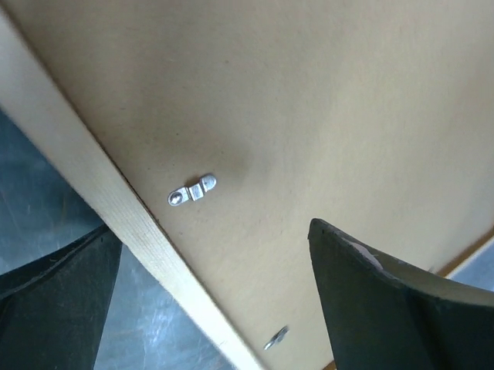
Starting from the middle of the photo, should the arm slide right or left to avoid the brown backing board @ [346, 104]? Left
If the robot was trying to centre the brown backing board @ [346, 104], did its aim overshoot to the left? Yes
